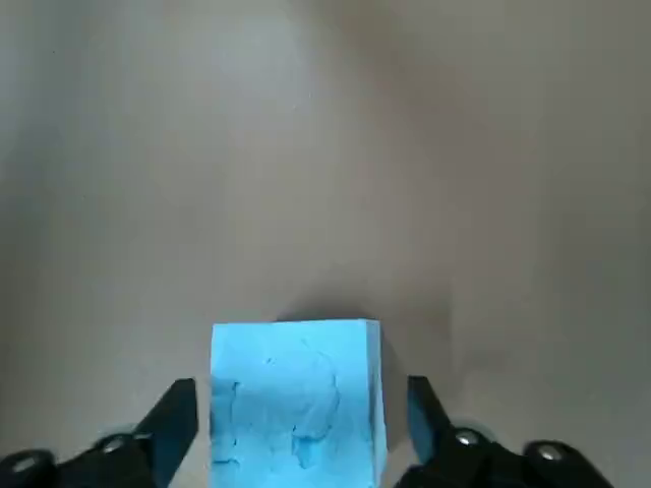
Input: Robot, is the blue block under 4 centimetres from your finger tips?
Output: Yes.
